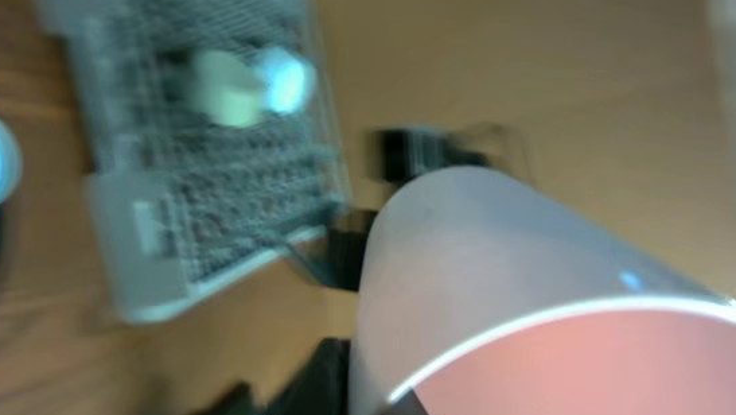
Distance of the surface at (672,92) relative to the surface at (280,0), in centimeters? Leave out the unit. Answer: 69.7
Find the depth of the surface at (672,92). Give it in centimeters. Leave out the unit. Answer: 73.8
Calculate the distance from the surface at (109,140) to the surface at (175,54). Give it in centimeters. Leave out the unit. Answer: 15.6
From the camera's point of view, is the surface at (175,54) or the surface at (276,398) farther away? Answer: surface at (276,398)
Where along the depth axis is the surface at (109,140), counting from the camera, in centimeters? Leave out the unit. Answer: 43.3
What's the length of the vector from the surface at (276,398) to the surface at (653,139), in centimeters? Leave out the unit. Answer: 78.3
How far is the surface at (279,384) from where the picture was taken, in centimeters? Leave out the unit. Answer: 75.8
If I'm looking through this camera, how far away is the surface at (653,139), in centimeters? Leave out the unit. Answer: 75.6
